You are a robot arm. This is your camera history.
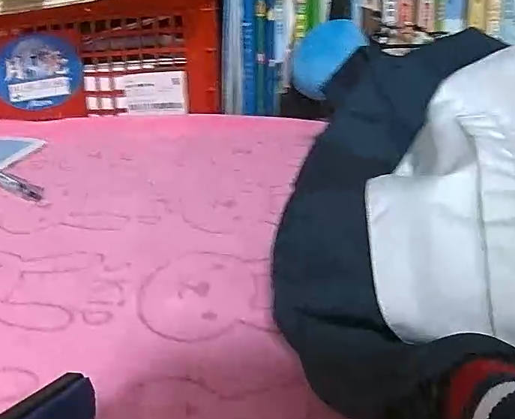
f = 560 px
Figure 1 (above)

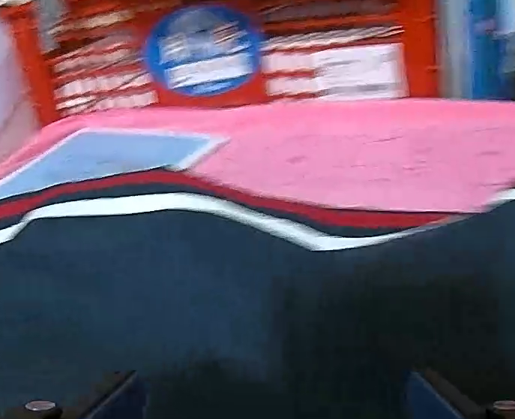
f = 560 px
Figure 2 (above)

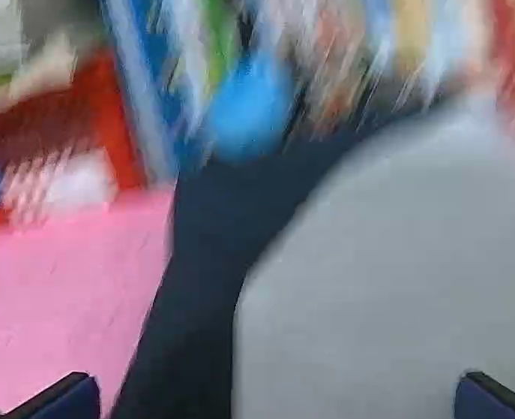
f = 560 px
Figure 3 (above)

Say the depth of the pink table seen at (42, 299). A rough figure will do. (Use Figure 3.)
It's 359 millimetres away.
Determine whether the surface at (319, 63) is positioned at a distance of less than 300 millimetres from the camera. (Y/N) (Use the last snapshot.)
N
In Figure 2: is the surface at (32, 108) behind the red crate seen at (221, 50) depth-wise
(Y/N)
Y
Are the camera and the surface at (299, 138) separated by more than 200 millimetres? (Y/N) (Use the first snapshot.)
Y
